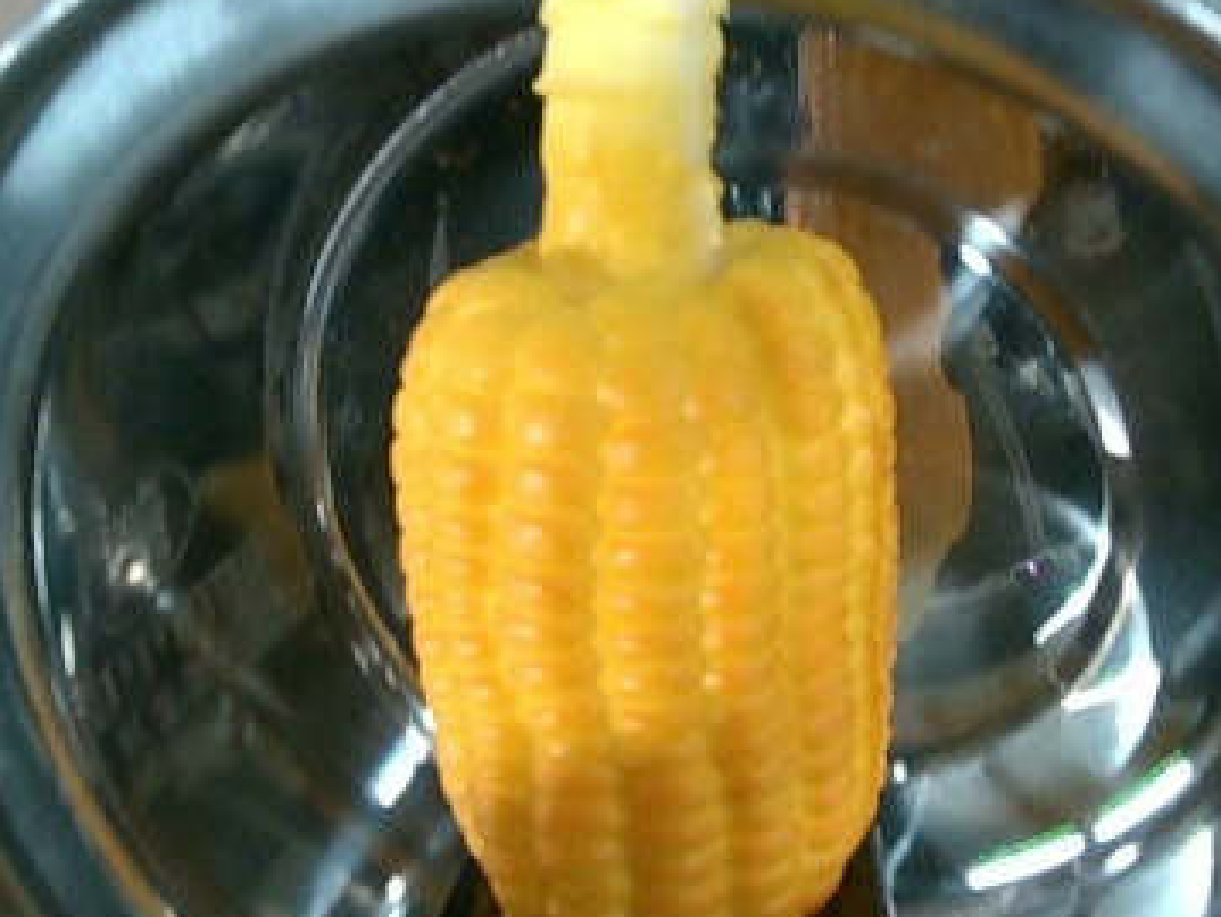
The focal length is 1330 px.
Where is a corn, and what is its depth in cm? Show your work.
Pixel: (642, 414)
Edge pixels: (407, 573), (894, 557)
Span in the image = sqrt((894 - 407)^2 + (573 - 557)^2) = 487 px
True span ≈ 4.7 cm
Distance = focal length * true span / span in the image = 1330 * 4.7 / 487 = 12.8 cm
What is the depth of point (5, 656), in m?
0.203
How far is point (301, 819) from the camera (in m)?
0.239
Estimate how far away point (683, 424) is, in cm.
11.8
